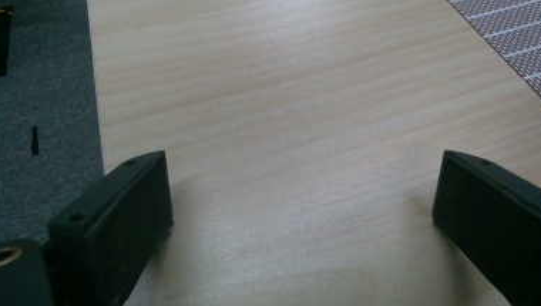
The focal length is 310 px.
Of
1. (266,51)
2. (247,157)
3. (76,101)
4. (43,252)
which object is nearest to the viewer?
(43,252)

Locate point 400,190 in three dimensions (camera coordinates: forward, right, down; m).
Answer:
(0.103, 0.044, 0.012)

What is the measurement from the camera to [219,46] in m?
0.134

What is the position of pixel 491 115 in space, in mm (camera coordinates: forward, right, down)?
(117, 85, -14)

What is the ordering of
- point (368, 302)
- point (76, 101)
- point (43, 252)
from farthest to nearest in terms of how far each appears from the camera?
point (76, 101), point (368, 302), point (43, 252)

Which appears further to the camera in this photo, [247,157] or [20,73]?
[20,73]

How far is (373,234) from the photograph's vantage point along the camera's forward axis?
0.317ft

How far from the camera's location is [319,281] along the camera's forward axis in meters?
0.091

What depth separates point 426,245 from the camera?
9.5 cm

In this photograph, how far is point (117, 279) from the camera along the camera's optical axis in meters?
0.062

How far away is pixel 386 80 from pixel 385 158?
0.119 feet

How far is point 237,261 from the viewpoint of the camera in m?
0.093

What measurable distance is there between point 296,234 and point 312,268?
1.1 centimetres

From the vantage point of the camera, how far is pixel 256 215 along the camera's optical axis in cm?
10.0

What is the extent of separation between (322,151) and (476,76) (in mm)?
75

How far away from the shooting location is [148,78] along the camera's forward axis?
12.6 cm

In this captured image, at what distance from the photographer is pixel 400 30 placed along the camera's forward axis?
0.453 ft

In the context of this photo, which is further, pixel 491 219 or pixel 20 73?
pixel 20 73

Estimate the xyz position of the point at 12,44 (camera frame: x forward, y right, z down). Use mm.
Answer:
(1025, -866, -363)

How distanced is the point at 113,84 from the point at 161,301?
0.086 metres

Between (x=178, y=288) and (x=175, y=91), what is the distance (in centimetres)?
7.2

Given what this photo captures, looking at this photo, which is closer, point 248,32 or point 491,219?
point 491,219

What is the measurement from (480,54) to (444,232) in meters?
0.085
